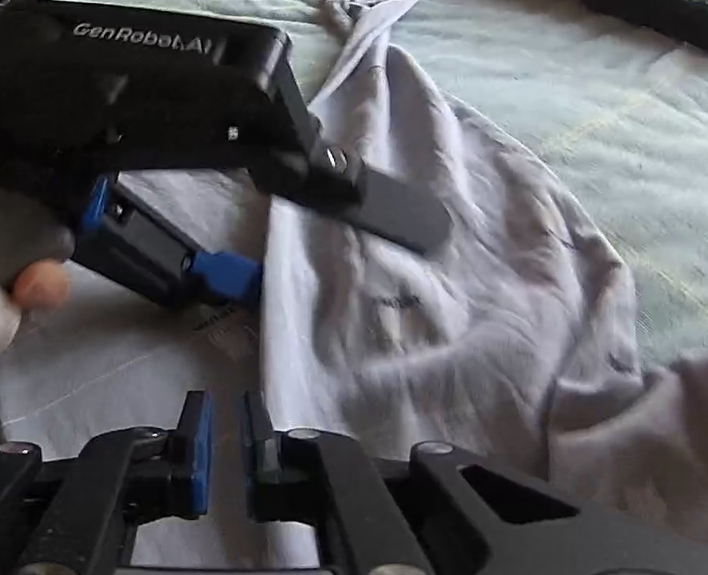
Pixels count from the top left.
**Along the camera's optical axis, how much farther is the surface at column 222, row 417 than the surface at column 154, row 545 (metres)? Return JSON.**
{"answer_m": 0.034}

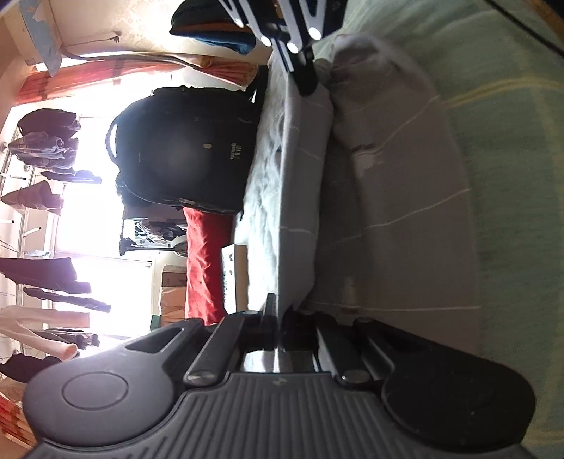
**Along the camera's optical axis, how much farther is the surface at column 249, row 63 than the surface at column 233, row 331 (metres)? Return JSON.**
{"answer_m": 1.581}

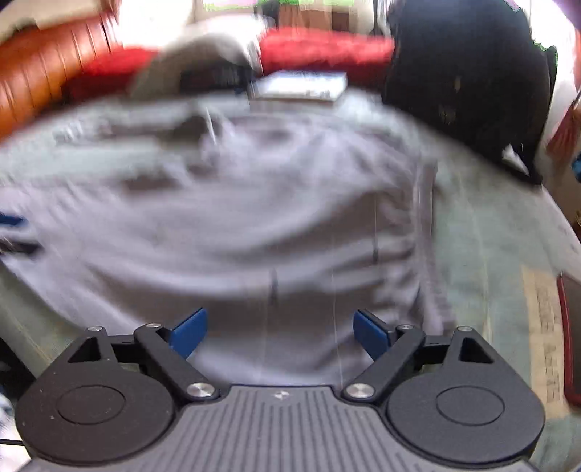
**Along the camera's optical axis, how much farther is the surface at column 468, row 186 than the surface at column 267, row 215 (metres)? Return JSON.**
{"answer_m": 0.074}

